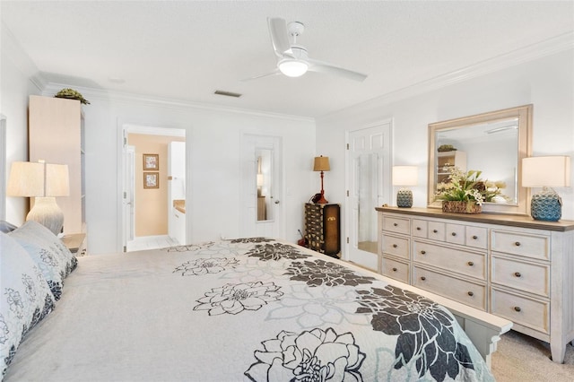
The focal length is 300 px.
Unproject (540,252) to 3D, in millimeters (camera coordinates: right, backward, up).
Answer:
(1893, -2221, -459)

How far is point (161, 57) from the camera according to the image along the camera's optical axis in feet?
9.36

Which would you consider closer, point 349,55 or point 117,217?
point 349,55

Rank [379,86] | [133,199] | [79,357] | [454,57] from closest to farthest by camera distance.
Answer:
[79,357] < [454,57] < [379,86] < [133,199]

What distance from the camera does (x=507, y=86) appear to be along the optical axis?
285 centimetres

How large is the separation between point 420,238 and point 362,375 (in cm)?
242

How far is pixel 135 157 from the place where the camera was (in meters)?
6.34

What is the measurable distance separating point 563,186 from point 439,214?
93 cm

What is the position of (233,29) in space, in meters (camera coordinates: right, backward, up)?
(-0.42, -2.33, 1.27)

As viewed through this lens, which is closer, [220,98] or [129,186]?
[220,98]

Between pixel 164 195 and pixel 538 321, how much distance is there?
255 inches

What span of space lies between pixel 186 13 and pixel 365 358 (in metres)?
2.37

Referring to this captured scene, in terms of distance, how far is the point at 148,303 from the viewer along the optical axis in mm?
1297

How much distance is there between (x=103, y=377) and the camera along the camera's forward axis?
82 centimetres

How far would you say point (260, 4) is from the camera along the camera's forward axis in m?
2.01

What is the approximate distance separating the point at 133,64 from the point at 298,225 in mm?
3578

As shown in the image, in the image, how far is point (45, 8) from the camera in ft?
6.73

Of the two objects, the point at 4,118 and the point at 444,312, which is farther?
the point at 4,118

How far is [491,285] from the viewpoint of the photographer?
8.26ft

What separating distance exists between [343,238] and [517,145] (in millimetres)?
2797

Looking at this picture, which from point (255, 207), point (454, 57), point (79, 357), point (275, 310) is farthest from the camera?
point (255, 207)

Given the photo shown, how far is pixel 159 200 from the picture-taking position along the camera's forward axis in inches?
261

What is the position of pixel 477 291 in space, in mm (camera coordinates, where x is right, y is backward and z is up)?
(1673, -2609, -886)
